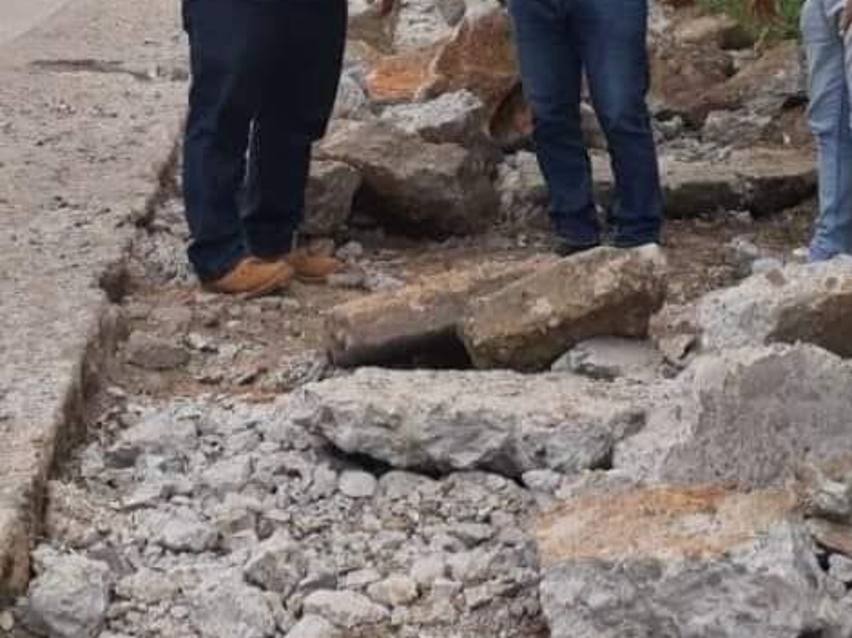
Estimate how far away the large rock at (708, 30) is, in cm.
882.0
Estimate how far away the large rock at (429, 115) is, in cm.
619.5
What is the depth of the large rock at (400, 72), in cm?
763.5
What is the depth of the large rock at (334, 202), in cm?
558.6
